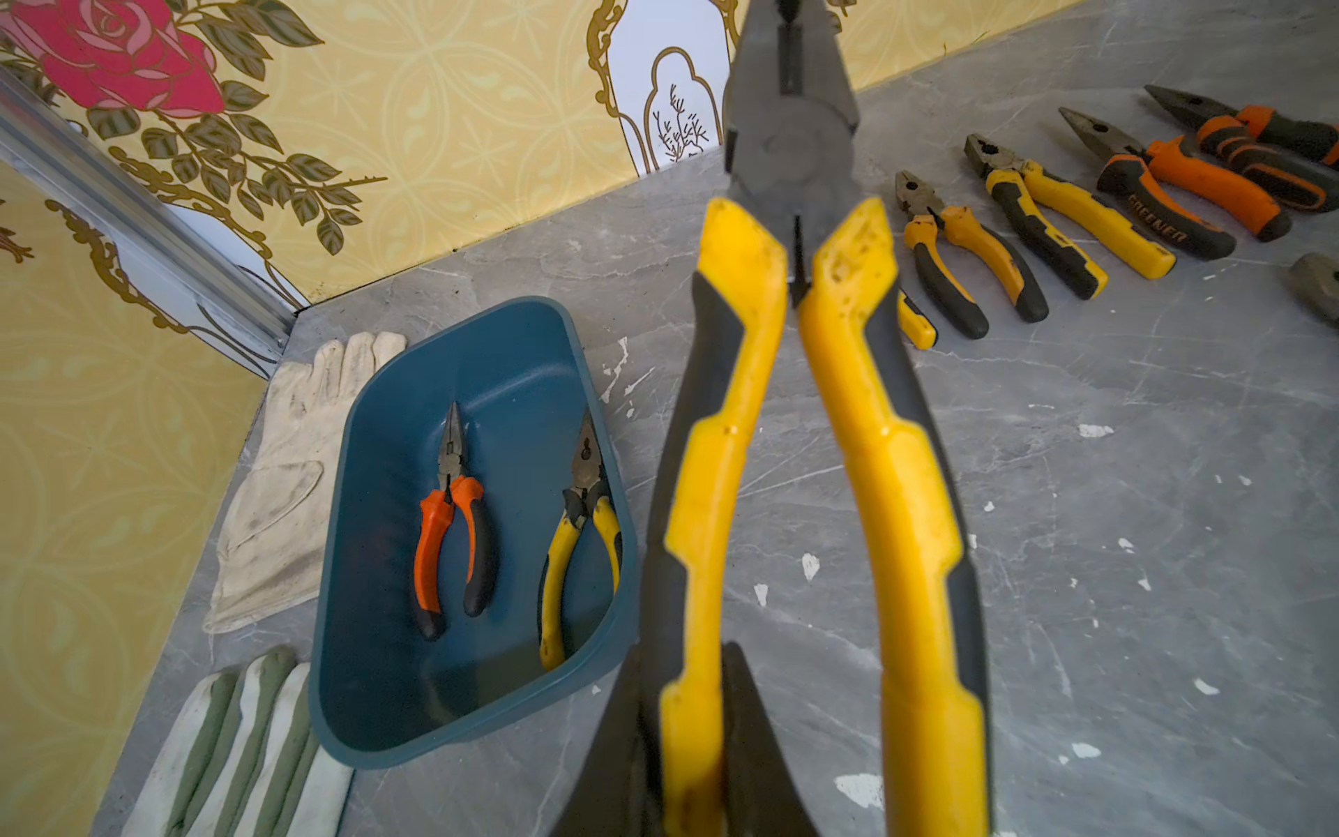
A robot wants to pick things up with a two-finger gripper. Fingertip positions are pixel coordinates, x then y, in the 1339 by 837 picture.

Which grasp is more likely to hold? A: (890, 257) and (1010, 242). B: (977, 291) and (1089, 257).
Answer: A

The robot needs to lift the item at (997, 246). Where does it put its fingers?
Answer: [[880, 255], [1003, 232]]

